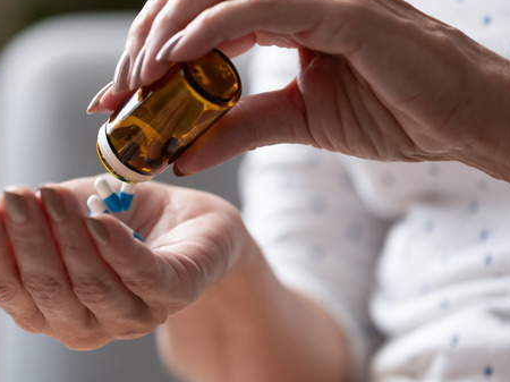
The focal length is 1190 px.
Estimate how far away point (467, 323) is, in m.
0.634
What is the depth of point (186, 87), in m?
0.491
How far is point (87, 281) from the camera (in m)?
0.477
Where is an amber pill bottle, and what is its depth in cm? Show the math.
Location: (167, 117)
Edge pixels: (105, 168), (232, 64)
Size in the image = √((232 − 105)² + (168 − 64)²) = 164 px
Real size ≈ 7.0 cm
Distance = focal length × real size / size in the image = 1190 × 7.0 / 164 = 50.8 cm
